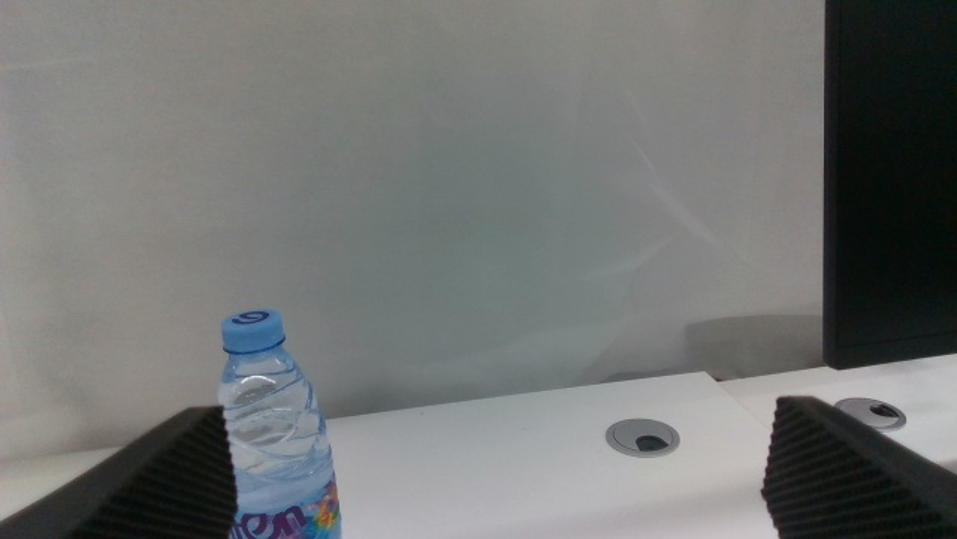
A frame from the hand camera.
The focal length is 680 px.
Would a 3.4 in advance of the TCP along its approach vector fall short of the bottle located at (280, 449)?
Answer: yes
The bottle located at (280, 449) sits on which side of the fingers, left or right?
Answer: left
